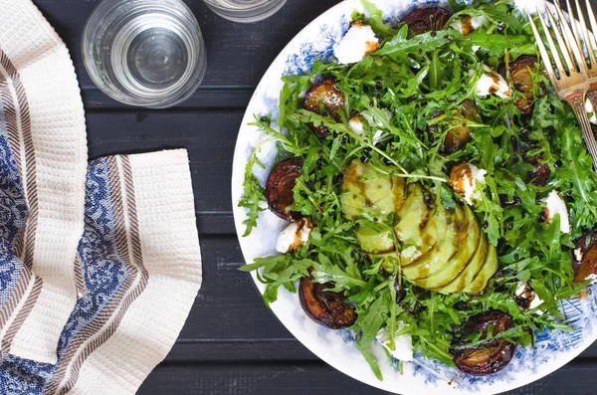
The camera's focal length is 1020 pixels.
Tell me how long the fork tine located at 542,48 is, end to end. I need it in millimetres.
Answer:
49 mm
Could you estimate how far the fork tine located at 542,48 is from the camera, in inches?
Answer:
24.9 in
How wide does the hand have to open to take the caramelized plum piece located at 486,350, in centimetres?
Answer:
3.6 cm
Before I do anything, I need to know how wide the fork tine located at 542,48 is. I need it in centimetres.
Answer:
0.4 cm
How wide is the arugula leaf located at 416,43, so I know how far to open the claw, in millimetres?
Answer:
19 mm
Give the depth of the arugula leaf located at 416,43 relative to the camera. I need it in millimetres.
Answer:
626 mm
